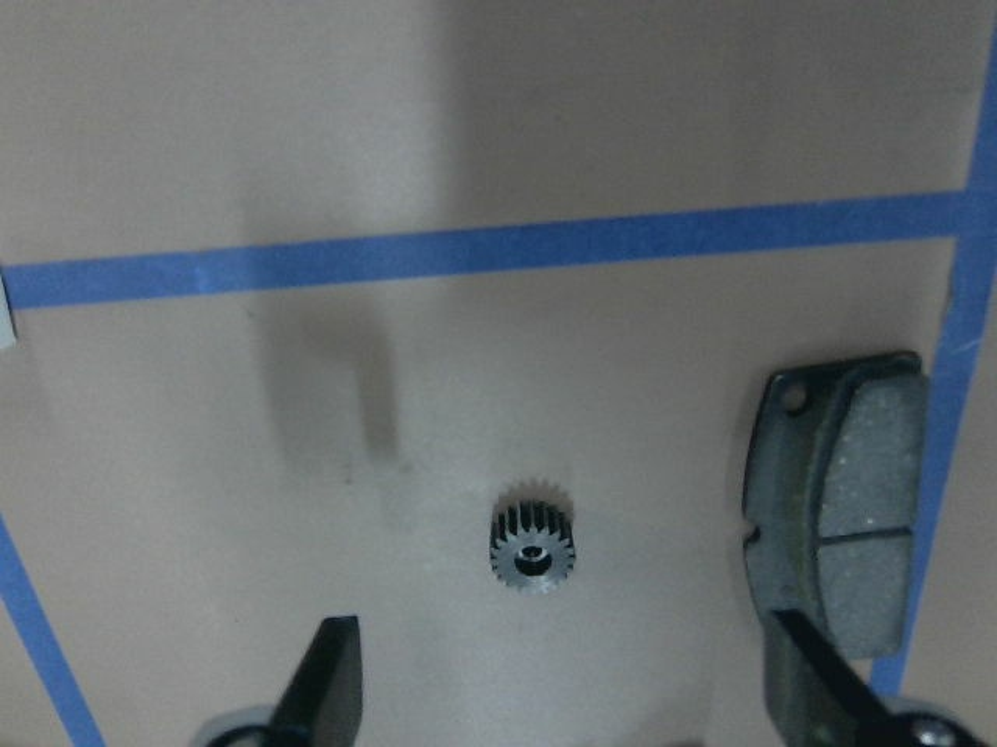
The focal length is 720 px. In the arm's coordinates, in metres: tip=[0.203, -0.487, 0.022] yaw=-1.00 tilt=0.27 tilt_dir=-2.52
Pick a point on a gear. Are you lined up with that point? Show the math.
Gear: at (530, 542)
Where the gripper would land: (550, 570)
Offset right in the picture ~ -0.005 m
Offset up in the picture ~ 0.009 m
Picture right, in the arm's axes = (cos(yaw), sin(yaw)) = (cos(-1.00), sin(-1.00)) = (0.540, -0.841)
Picture up, in the arm's axes = (-sin(yaw), cos(yaw)) = (0.841, 0.540)
Move = offset right * picture right + offset up * picture up = -0.005 * (0.540, -0.841) + 0.009 * (0.841, 0.540) = (0.005, 0.009) m
Target = tip + move = (0.203, -0.487) + (0.005, 0.009) = (0.208, -0.478) m
Distance to move = sqrt(0.005**2 + 0.009**2) = 0.010 m
Lined up (within 0.02 m)? 0.010 < 0.02, so yes
